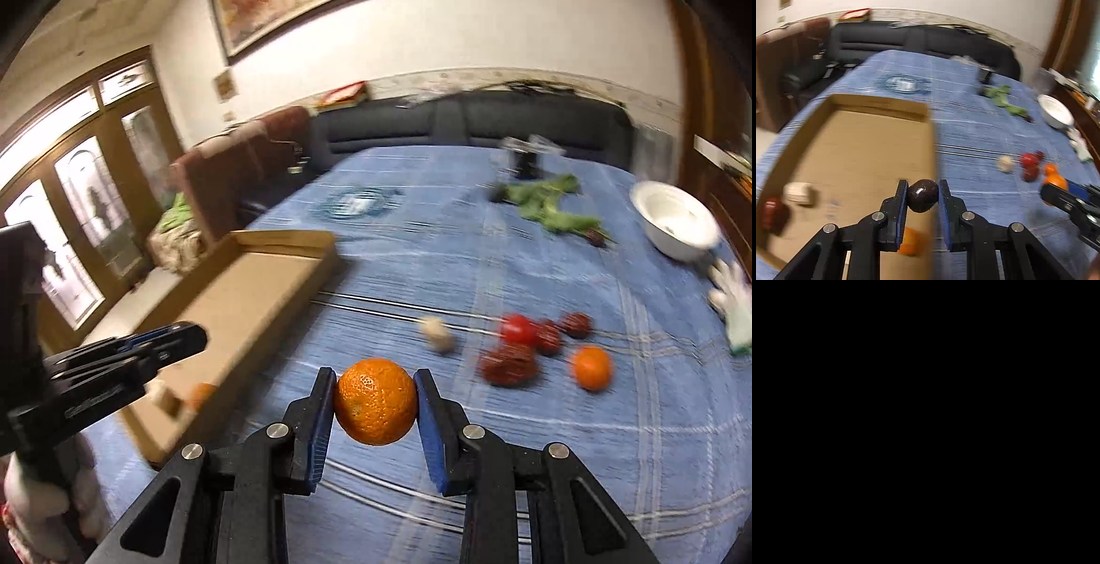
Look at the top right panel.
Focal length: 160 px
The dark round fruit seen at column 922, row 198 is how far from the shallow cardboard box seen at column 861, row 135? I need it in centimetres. approx. 18.8 centimetres
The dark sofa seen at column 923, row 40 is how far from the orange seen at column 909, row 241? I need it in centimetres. approx. 137.8 centimetres
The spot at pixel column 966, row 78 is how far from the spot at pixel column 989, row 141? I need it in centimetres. approx. 31.6 centimetres
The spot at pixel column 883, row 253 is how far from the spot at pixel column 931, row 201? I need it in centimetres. approx. 9.6 centimetres
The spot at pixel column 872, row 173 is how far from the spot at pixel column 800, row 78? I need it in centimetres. approx. 123.3 centimetres
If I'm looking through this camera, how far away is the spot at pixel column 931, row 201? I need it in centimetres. approx. 10.9 centimetres
